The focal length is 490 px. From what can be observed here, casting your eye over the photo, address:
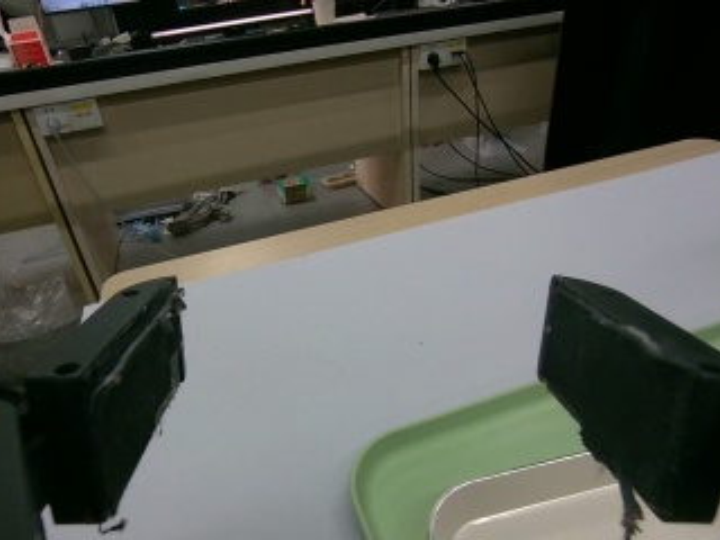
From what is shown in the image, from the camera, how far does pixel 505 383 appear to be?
0.987 feet

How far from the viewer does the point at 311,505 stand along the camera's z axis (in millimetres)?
237

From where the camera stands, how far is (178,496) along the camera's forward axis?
0.798 ft

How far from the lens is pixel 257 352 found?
33.9cm

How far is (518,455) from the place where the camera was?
255 millimetres

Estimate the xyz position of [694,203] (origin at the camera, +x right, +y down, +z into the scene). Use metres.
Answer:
(0.319, -0.064, 0.489)

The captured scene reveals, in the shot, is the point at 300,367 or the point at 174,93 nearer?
the point at 300,367

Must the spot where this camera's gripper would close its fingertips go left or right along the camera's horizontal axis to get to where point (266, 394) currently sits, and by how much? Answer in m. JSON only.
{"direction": "left", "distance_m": 0.060}

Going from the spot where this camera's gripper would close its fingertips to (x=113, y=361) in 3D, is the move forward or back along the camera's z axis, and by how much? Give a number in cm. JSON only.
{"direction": "back", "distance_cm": 4.5}

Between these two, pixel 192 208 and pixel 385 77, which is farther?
pixel 192 208

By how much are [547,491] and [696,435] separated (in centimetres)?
19.1

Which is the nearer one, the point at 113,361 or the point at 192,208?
the point at 113,361

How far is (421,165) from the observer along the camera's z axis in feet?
7.82

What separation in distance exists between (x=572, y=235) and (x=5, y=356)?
1.62 m

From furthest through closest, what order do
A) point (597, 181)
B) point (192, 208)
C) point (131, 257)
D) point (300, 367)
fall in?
point (192, 208) > point (131, 257) > point (597, 181) > point (300, 367)

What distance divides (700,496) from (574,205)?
1.562 ft

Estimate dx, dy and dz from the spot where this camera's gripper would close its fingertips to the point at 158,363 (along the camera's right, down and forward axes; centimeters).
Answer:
(-3.6, 0.9, -3.0)

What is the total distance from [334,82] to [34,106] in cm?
91.0

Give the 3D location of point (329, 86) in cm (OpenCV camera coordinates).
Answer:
(-10.4, -61.2, 162.6)

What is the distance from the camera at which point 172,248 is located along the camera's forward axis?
1973 mm

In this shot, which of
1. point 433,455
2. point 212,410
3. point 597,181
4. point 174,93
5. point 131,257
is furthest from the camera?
point 131,257

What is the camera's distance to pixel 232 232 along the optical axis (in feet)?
6.78

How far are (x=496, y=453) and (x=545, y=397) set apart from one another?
5.0 centimetres

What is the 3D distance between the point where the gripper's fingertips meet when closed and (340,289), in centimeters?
28.8

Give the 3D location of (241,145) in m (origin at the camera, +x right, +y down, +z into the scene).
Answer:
(-0.404, -0.426, 1.640)

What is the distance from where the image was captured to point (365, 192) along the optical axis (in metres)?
2.33

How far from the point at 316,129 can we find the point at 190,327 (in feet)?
4.67
